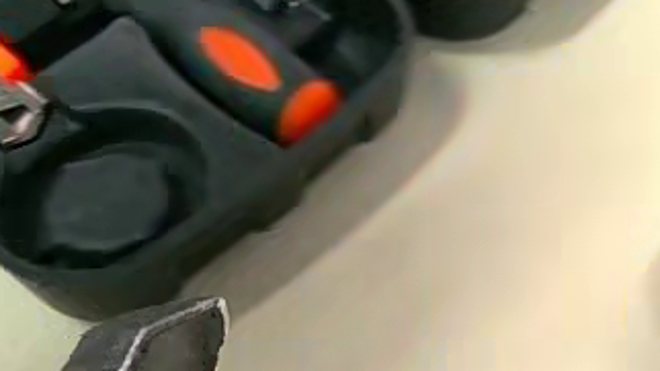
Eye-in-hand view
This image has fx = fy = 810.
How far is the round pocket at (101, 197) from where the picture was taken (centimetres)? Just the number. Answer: 23.2
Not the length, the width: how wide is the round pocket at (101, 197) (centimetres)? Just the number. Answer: 5.9
